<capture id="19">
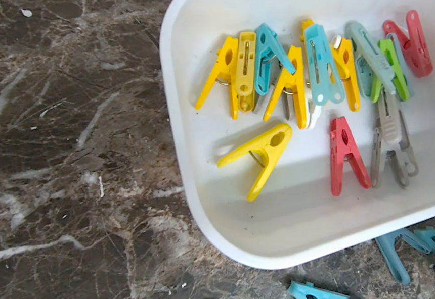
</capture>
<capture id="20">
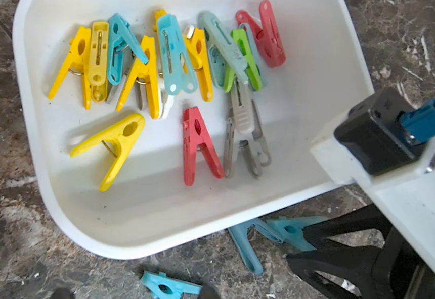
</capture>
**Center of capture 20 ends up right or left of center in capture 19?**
right

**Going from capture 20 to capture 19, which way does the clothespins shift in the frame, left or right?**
right

